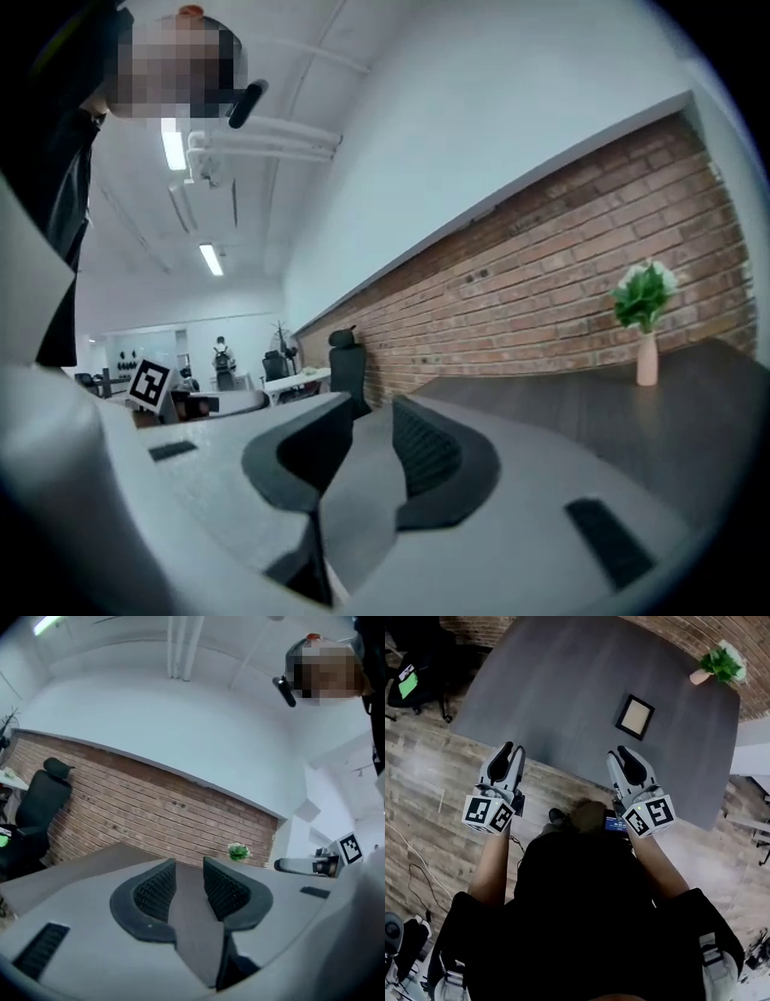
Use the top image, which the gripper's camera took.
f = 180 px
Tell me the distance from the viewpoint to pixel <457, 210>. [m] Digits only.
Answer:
0.643
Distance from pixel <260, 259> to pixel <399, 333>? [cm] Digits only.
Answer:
388.4
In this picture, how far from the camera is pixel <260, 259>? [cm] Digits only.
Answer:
366.0
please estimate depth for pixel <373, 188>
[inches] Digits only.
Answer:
41.5
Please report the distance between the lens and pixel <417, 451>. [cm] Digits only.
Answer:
7.7
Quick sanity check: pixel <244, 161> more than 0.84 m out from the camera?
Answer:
Yep.
